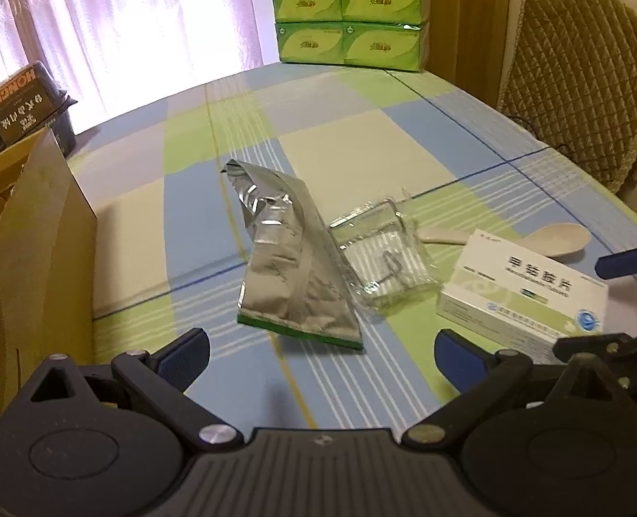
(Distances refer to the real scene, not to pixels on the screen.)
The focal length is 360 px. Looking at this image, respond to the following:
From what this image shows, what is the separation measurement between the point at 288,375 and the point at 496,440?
18.2cm

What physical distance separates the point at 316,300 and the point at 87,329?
195 mm

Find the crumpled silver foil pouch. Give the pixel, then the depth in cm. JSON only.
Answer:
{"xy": [285, 275], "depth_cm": 21.6}

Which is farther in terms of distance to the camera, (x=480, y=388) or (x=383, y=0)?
(x=383, y=0)

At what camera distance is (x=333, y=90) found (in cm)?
49.2

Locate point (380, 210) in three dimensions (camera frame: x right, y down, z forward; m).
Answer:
(0.046, -0.036, 0.264)

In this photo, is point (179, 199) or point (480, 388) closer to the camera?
point (480, 388)

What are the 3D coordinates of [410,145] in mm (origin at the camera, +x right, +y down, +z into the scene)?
(104, -128, 380)

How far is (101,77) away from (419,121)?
4.380 ft

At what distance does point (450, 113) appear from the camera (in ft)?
1.395

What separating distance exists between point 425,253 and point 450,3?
74.5 centimetres

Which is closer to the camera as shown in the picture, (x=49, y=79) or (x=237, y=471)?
(x=237, y=471)

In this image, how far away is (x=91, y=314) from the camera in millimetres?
263

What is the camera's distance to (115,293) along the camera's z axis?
28.2 centimetres

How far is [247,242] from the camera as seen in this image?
307 millimetres

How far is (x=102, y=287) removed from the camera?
0.288 meters

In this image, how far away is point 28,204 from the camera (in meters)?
0.197

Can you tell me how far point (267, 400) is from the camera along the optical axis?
0.213 meters
